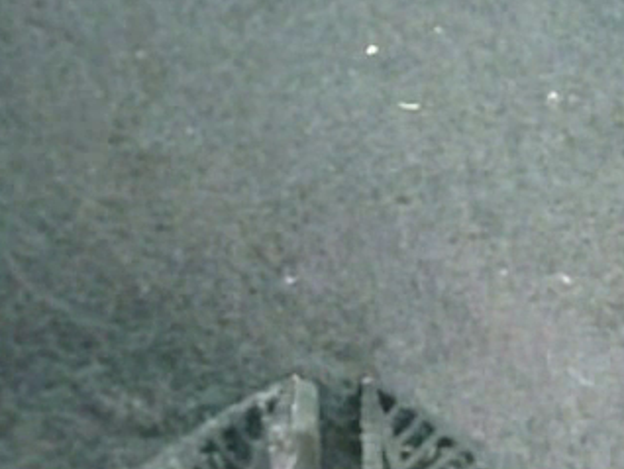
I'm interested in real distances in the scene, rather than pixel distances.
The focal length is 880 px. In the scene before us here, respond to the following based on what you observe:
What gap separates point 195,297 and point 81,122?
32mm

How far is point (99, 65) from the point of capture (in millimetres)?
141

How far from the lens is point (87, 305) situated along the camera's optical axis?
144mm

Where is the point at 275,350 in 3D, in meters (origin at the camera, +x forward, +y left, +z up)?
(0.146, 0.006, -0.019)

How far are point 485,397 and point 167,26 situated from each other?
79 mm

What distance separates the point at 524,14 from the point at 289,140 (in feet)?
0.144

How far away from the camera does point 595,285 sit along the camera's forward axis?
5.72 inches

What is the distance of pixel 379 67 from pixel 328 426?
0.059 meters

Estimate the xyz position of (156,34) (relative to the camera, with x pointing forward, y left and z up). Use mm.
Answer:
(141, 24, 31)

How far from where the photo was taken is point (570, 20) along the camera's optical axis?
145mm

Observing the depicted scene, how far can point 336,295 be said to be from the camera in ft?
0.481

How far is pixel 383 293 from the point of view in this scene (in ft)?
0.480

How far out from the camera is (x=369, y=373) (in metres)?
0.147

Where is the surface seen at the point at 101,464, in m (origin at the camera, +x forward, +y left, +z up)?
(0.139, 0.032, -0.036)

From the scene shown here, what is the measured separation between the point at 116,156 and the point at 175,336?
30 mm

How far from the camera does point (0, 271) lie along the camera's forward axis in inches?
5.58

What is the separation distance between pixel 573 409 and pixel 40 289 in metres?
0.089

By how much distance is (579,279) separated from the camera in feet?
0.477
